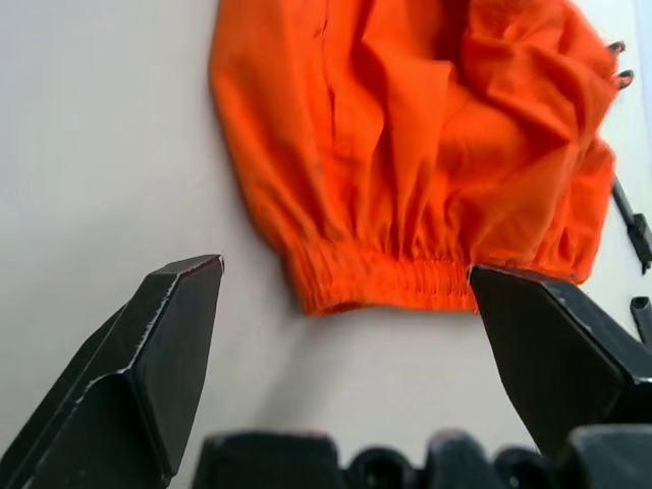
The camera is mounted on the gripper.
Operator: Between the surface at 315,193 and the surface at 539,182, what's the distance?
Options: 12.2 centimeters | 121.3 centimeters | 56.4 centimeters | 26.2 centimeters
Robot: 12.2 centimeters
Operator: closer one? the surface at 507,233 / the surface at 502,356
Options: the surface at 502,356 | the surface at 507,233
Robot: the surface at 502,356
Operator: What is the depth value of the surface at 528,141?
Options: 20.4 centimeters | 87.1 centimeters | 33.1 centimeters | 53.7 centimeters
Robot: 20.4 centimeters
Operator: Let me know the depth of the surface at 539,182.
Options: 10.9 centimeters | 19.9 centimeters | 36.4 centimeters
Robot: 19.9 centimeters
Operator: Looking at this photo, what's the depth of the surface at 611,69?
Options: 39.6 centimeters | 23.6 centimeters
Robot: 23.6 centimeters
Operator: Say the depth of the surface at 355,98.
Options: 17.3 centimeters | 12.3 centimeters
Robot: 17.3 centimeters
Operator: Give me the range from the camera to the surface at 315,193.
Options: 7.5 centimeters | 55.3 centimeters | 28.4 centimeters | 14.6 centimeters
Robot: 14.6 centimeters
